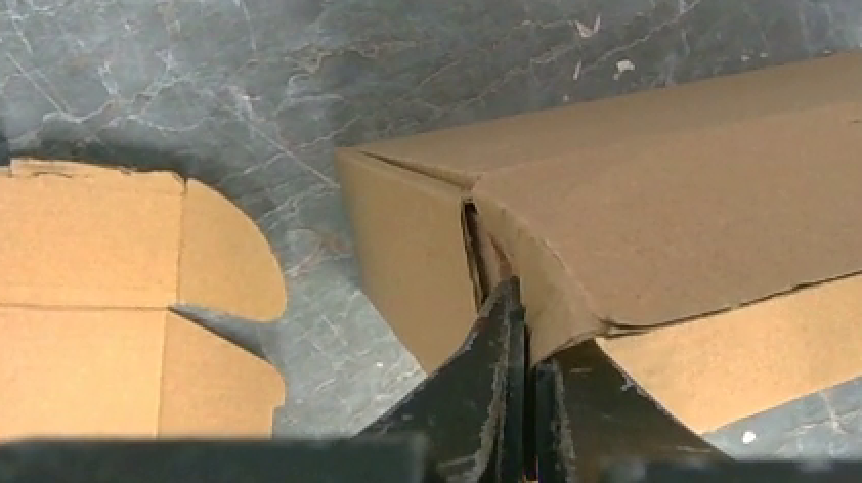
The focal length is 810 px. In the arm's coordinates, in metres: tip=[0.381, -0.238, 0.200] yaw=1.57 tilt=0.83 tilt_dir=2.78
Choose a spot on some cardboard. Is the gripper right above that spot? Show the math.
Cardboard: pixel (764, 236)
Going straight down, the gripper lands at: (363, 202)
Gap right in the image ≈ 0.030 m
Gap up in the image ≈ 0.015 m (measured parallel to the ground, though from here the point appears below the landing spot)
Image right, in the arm's axes = (cos(yaw), sin(yaw)) = (cos(1.57), sin(1.57)) = (0.001, 1.000)
Image up, in the arm's axes = (-sin(yaw), cos(yaw)) = (-1.000, 0.001)
Move = gap right × image right + gap up × image up = 0.030 × (0.001, 1.000) + 0.015 × (-1.000, 0.001) = (-0.015, 0.030) m
Goal = tip + move = (0.381, -0.238) + (-0.015, 0.030) = (0.366, -0.208) m
Length of the move = √((-0.015)² + 0.030²) = 0.034 m
Lined up (within 0.02 m)? 0.034 ≥ 0.02, so no
